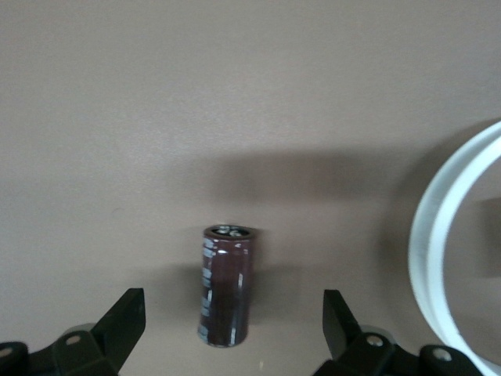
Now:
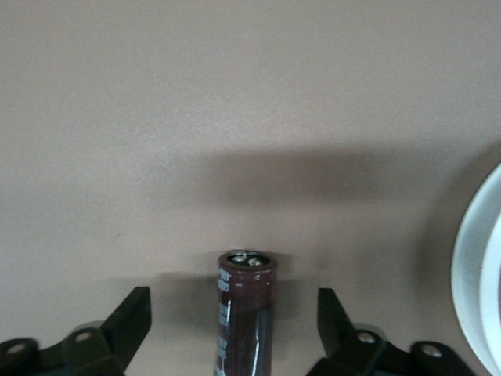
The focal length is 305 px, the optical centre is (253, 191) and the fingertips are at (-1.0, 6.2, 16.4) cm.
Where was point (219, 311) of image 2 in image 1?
[203, 274]
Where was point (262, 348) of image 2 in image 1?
[240, 310]
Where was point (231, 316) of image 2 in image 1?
[213, 280]
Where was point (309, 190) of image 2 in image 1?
[291, 188]
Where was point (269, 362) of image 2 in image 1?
[246, 324]
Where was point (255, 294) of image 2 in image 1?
[235, 261]
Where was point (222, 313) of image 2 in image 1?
[205, 276]
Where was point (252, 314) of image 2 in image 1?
[231, 278]
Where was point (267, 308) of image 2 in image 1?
[245, 274]
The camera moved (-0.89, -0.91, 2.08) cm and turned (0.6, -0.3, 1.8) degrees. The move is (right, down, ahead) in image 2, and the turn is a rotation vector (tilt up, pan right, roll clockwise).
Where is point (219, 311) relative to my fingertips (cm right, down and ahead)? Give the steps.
Match in image 1: (203, 274)
Lens distortion: small
Corrected for the turn = (203, 274) rotated by (-0.6, 0.3, -1.8) degrees = (207, 279)
Disparity in y = 279 − 311 = -32 px
Pixels from centre = 279 − 191 = 88 px
Depth = (focal length × move down − pixels from centre × move ahead) ÷ disparity = (305 × (-0.91) − 88 × 2.08) ÷ (-32) = (-277.55 − 183.04) ÷ (-32) = -460.59 ÷ (-32) = 14.4 cm
Right of the camera = (x − centre x) × depth ÷ focal length = (219 − 253) × 14.4 ÷ 305 = -1.6 cm
Down from the camera = (y − centre y) × depth ÷ focal length = (311 − 191) × 14.4 ÷ 305 = 5.7 cm
From the fingertips = (right, down, depth) − fingertips = (-1.6, 5.7, 14.4) − (-1.0, 6.2, 16.4) = (-0.6, -0.5, -2.0) cm
Between the fingers? yes
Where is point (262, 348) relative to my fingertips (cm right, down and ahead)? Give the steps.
Match in image 1: (240, 310)
Lens distortion: small
Corrected for the turn = (240, 310) rotated by (-0.6, 0.3, -1.8) degrees = (245, 314)
Disparity in y = 314 − 348 = -34 px
Pixels from centre = 314 − 191 = 123 px
Depth = (focal length × move down − pixels from centre × move ahead) ÷ disparity = (305 × (-0.91) − 123 × 2.08) ÷ (-34) = (-277.55 − 255.84) ÷ (-34) = -533.39 ÷ (-34) = 15.7 cm
Right of the camera = (x − centre x) × depth ÷ focal length = (262 − 253) × 15.7 ÷ 305 = 0.5 cm
Down from the camera = (y − centre y) × depth ÷ focal length = (348 − 191) × 15.7 ÷ 305 = 8.1 cm
From the fingertips = (right, down, depth) − fingertips = (0.5, 8.1, 15.7) − (-1.0, 6.2, 16.4) = (1.5, 1.9, -0.7) cm
Between the fingers? no
